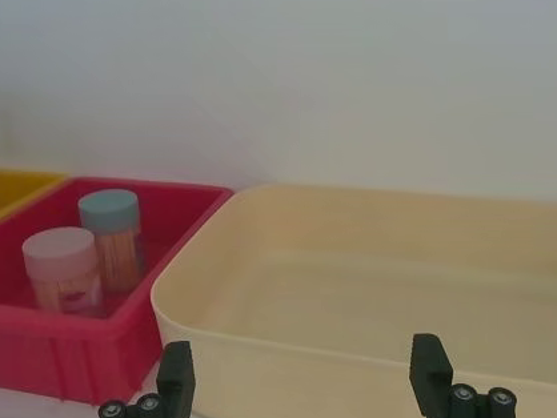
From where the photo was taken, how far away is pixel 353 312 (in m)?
0.43

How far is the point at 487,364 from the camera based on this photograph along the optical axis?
380 mm

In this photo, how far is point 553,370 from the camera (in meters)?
0.37

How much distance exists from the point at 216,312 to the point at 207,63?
0.23 metres

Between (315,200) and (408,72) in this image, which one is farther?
(315,200)

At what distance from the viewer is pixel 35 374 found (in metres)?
0.34

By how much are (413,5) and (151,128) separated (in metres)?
0.27

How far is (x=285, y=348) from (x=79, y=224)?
0.34 meters

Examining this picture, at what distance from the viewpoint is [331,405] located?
0.927 ft

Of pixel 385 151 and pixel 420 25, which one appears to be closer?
pixel 420 25

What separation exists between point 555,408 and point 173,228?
377mm

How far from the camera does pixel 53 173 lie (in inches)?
22.11

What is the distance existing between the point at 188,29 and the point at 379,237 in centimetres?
25.9

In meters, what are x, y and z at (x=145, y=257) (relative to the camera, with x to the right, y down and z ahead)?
(-0.129, 0.047, 0.507)

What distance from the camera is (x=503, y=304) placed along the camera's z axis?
44.4 centimetres

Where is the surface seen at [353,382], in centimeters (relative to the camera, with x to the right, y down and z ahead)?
(3.9, 9.1, 26.8)

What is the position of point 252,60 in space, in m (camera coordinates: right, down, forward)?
(-0.023, -0.133, 0.479)

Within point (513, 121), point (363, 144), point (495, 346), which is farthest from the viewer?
point (363, 144)

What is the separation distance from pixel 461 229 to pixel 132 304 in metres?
0.30

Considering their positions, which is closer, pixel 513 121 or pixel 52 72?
pixel 513 121

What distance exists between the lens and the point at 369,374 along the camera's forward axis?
0.861 feet

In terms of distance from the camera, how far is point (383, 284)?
473mm

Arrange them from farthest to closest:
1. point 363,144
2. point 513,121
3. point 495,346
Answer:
point 363,144 > point 513,121 > point 495,346
